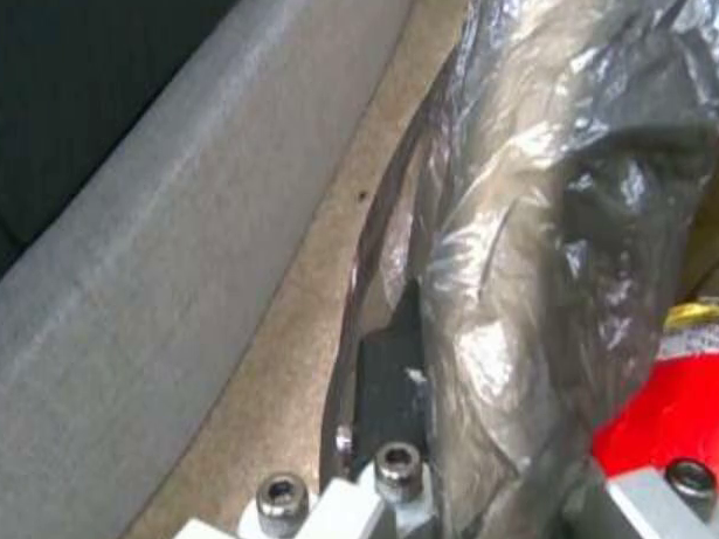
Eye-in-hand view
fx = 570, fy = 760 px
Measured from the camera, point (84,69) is 0.34 m away.
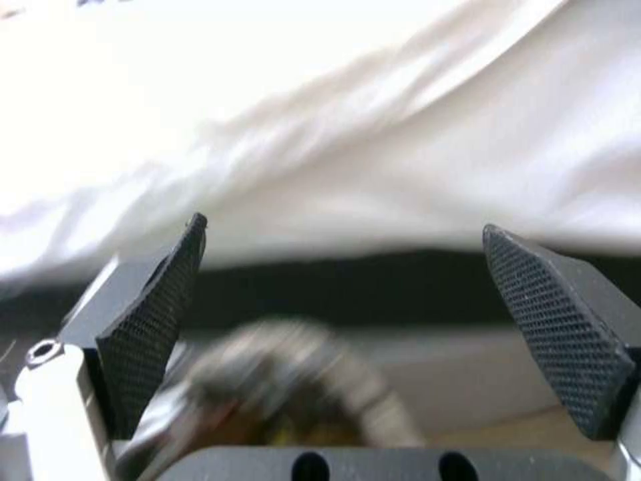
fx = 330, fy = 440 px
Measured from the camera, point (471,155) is 0.30 m away.
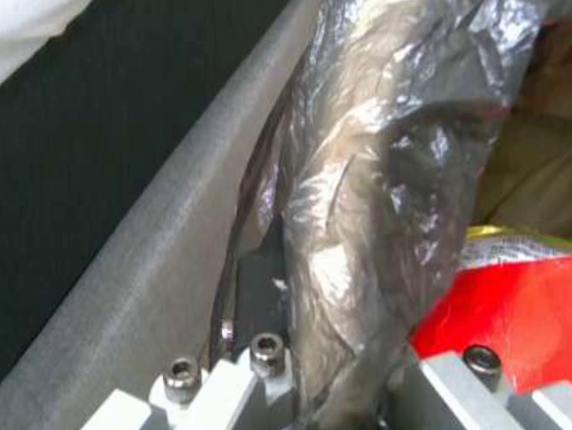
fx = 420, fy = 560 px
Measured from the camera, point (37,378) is 0.27 m away.
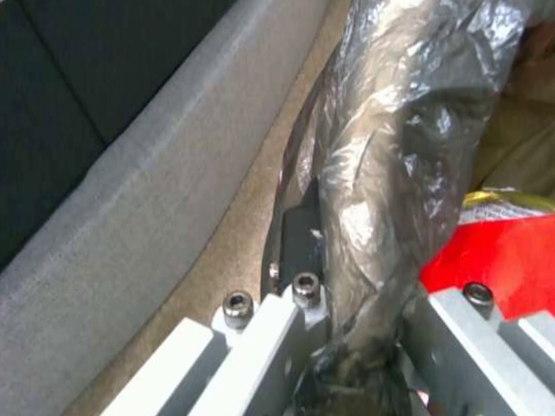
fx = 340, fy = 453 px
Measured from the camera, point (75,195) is 0.33 m away.
